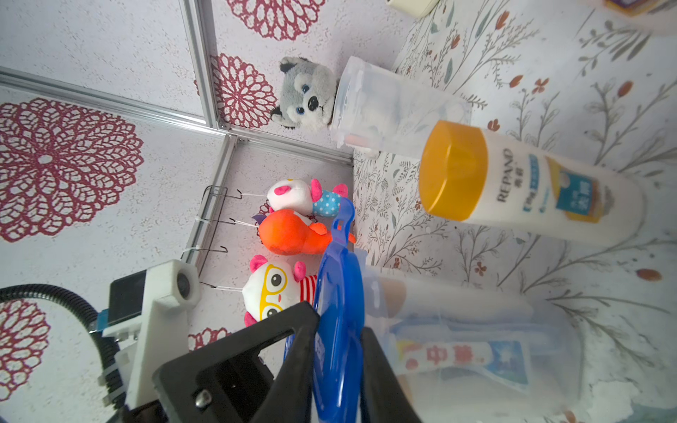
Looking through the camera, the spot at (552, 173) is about 11.0 cm away.
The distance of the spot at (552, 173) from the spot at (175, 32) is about 69.0 cm.
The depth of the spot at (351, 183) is 75.5 cm.
